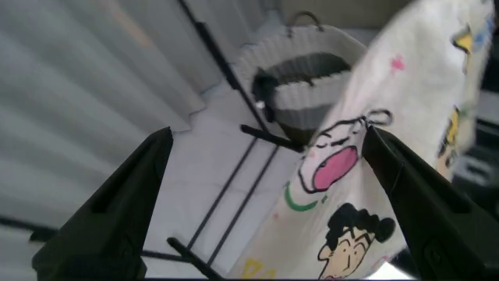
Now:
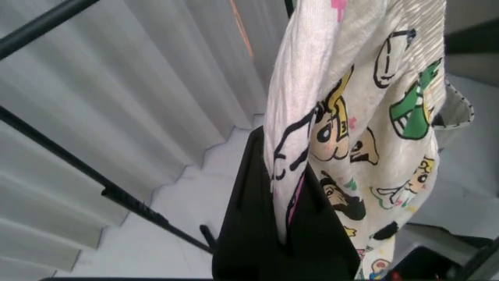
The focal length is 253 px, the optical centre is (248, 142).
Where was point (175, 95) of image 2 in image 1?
[97, 117]
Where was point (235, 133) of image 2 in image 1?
[176, 137]
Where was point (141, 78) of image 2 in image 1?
[51, 108]
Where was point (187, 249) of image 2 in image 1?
[160, 267]
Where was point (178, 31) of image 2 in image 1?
[77, 48]
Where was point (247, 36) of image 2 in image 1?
[155, 37]
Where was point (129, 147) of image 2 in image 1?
[62, 185]
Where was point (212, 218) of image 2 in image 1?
[177, 228]
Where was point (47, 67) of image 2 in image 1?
out of view
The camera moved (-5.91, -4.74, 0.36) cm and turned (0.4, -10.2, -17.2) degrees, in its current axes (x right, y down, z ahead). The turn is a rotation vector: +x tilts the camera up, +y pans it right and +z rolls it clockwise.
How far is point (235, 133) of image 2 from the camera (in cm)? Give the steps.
Same point in image 1: (176, 137)
Lens distortion: small
Without the rotation = (176, 137) rotated by (-0.4, 10.2, 17.2) degrees = (226, 125)
Parallax in x = 226 - 235 = -9 px, too small to triangulate
Estimated depth: about 165.9 cm
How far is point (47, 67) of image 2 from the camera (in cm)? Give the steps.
Same point in image 1: out of view, so can't triangulate
Estimated depth: about 95.3 cm
